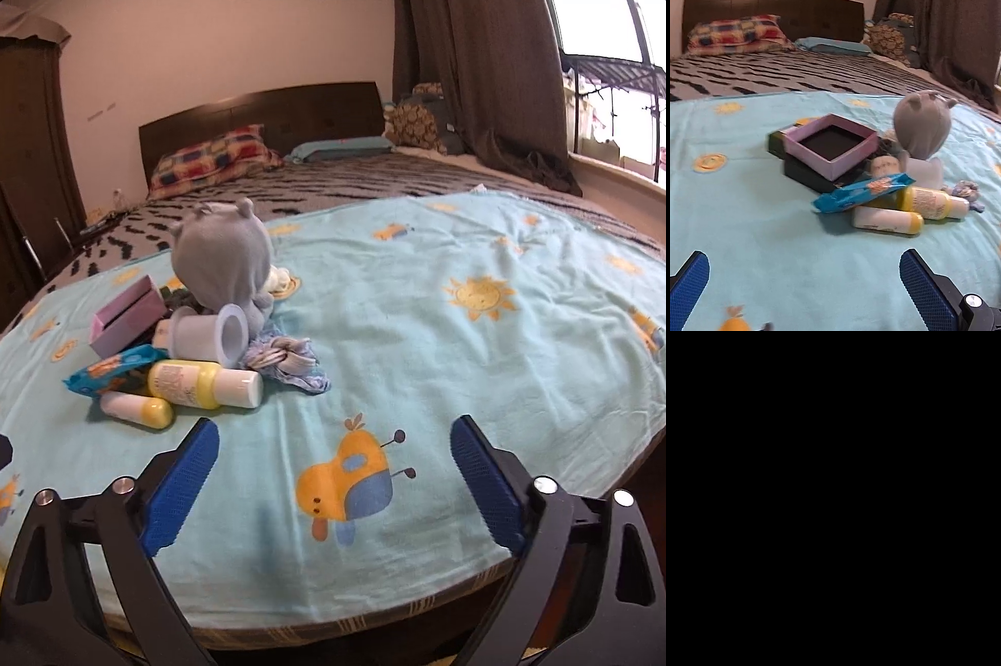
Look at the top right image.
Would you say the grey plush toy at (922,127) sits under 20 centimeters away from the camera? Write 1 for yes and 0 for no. 0
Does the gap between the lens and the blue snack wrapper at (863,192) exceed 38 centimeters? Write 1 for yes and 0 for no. 0
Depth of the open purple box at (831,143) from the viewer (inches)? 10.6
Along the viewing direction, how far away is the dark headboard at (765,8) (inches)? 56.8
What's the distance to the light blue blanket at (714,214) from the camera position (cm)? 18.8
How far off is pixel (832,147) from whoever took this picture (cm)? 26.3
